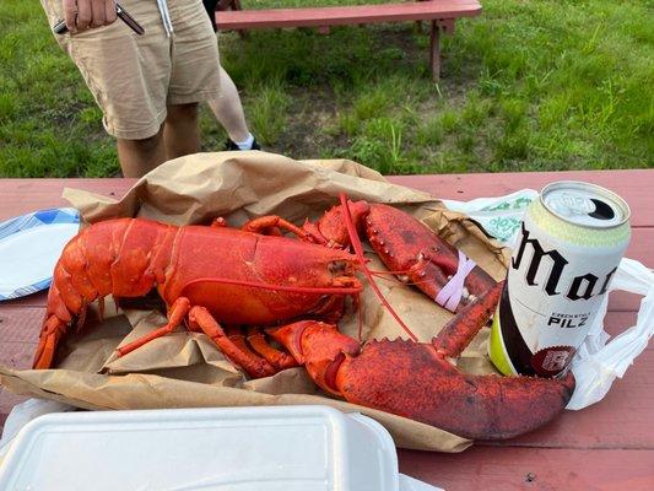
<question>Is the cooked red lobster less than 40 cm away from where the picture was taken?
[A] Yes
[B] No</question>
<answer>[B] No</answer>
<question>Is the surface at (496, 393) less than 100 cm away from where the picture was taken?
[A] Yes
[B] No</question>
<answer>[A] Yes</answer>
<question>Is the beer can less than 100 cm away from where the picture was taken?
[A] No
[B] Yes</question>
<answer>[B] Yes</answer>
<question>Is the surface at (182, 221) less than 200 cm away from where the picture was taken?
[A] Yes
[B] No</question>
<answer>[A] Yes</answer>
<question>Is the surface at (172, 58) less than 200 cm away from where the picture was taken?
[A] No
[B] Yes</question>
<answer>[B] Yes</answer>
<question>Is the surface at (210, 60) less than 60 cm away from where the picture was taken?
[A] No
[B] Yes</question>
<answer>[A] No</answer>
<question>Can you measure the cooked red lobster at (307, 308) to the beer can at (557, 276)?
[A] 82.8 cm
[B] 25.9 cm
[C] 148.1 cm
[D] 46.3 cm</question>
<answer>[B] 25.9 cm</answer>
